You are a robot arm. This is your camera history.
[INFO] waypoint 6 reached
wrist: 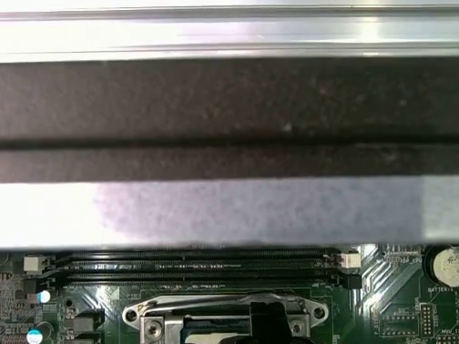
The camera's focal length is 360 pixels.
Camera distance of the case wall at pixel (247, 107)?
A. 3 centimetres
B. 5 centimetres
A
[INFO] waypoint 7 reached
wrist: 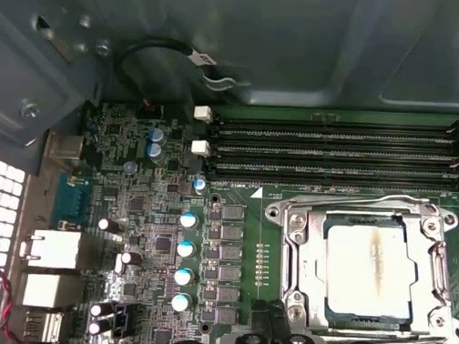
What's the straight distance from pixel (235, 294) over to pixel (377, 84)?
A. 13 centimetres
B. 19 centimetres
A
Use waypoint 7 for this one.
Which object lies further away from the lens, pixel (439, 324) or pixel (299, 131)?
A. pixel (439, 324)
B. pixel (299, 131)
B
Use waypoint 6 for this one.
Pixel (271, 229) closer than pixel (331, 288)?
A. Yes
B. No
A
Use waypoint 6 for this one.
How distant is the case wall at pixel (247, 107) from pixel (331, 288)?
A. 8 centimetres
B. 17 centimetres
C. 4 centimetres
B
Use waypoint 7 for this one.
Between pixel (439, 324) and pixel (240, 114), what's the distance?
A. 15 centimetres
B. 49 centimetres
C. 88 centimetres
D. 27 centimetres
A
